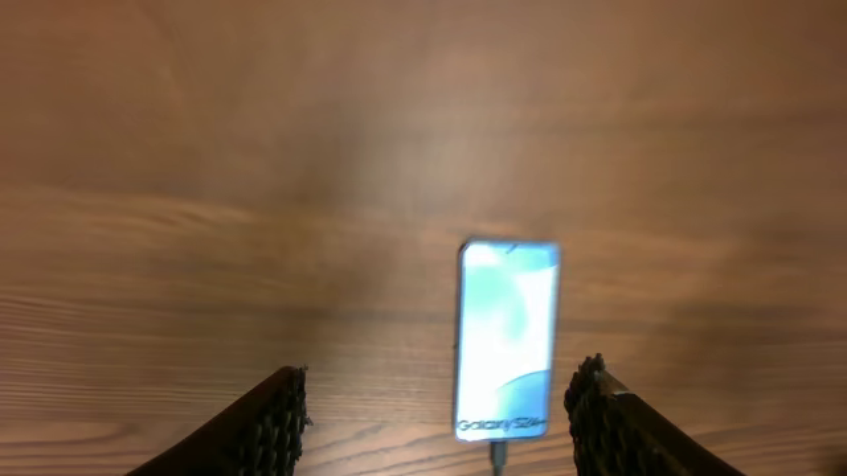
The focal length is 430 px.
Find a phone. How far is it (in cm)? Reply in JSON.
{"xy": [506, 336], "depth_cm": 33.2}
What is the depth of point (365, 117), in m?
0.309
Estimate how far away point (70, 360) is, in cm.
29.6
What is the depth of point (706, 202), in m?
0.354
